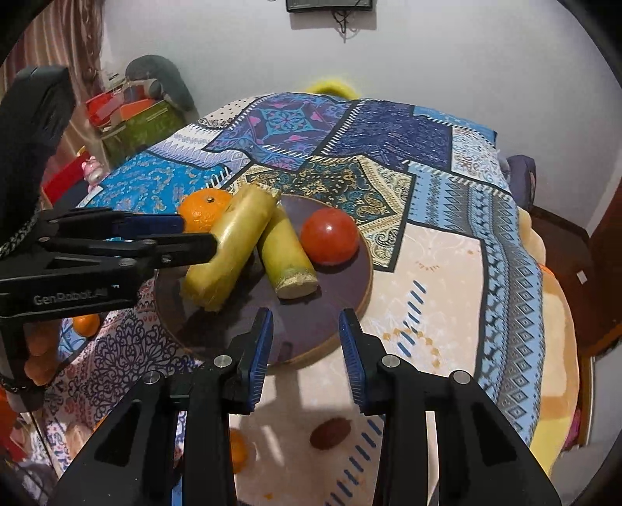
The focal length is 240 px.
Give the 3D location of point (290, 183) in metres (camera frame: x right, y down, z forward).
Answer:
(-0.018, -0.099, 0.312)

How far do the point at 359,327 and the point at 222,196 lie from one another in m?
0.170

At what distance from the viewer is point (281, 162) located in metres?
0.344

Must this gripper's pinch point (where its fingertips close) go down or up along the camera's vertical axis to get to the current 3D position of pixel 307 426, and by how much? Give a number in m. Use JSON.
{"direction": "down", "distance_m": 0.075}

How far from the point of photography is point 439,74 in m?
0.745

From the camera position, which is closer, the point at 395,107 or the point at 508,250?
the point at 508,250

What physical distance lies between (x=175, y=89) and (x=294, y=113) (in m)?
1.214

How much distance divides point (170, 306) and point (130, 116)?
141.5 cm

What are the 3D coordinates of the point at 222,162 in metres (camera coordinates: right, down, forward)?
(-0.119, -0.139, 0.319)

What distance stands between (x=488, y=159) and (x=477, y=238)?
19.4 centimetres

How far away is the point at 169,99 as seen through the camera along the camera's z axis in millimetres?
1084

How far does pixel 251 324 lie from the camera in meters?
0.176

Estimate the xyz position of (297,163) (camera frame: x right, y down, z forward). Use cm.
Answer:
(-0.9, -14.1, 34.1)

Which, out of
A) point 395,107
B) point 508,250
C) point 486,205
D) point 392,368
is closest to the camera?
point 392,368

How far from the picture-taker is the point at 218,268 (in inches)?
6.44

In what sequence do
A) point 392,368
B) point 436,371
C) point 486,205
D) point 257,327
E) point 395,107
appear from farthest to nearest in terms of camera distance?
point 395,107 → point 486,205 → point 436,371 → point 257,327 → point 392,368

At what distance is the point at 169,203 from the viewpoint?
295mm

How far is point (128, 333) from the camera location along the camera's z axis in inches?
6.72

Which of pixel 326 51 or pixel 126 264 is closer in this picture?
pixel 126 264

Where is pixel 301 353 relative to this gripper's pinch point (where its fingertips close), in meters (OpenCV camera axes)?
(-0.002, 0.023, 0.014)

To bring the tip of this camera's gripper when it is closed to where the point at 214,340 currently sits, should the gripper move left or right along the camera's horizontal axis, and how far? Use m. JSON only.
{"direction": "left", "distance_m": 0.067}

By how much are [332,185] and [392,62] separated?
103.3 centimetres

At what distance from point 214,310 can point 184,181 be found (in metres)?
0.246

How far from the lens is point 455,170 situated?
0.298 m

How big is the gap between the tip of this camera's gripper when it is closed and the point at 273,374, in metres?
0.056

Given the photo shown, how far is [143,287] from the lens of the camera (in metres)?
0.203

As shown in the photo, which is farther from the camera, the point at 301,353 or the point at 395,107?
the point at 395,107
